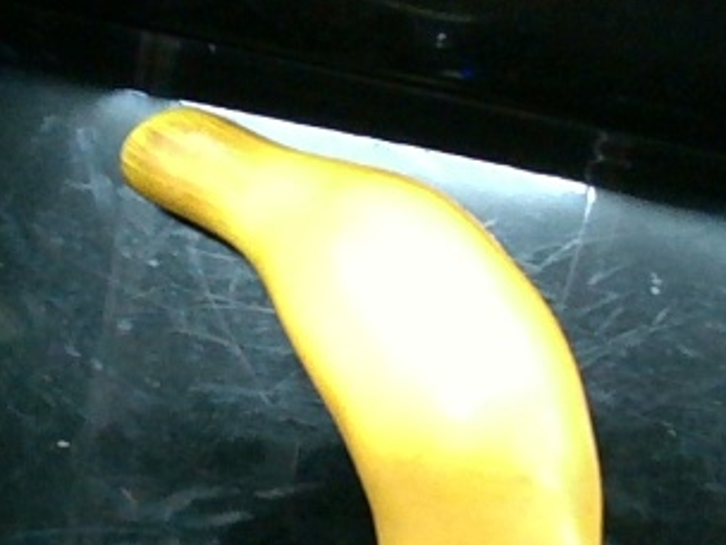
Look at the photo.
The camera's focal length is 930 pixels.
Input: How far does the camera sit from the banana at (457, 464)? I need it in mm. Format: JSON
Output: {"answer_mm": 133}
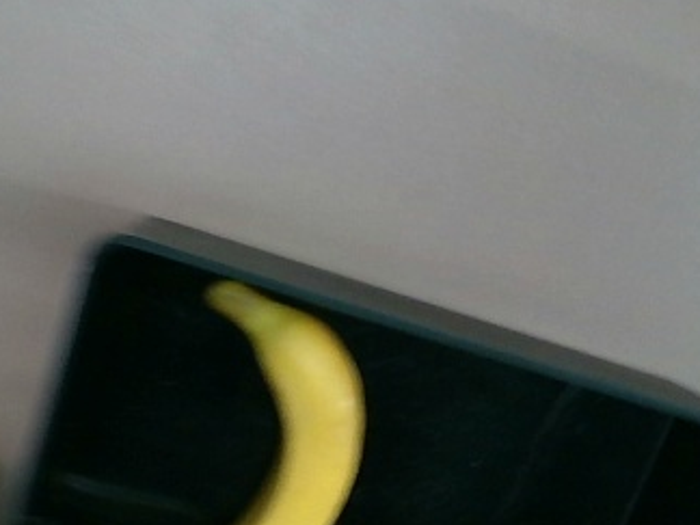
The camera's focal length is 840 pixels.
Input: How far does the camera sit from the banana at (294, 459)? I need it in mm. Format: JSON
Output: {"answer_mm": 399}
